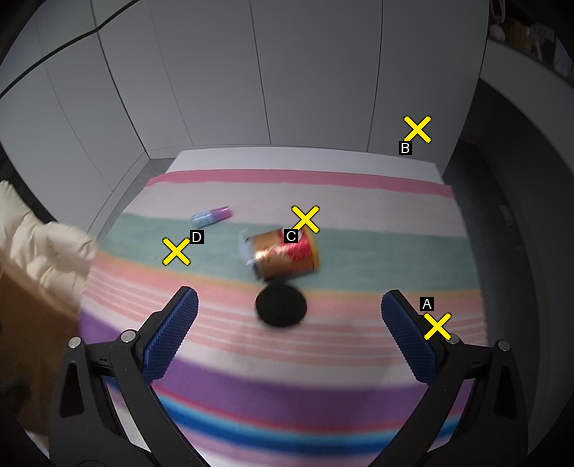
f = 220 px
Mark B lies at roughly 78 centimeters from the camera.
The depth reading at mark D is 29 centimeters.
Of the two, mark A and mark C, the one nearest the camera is mark A.
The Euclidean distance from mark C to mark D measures 19 centimeters.
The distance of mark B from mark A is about 88 centimeters.
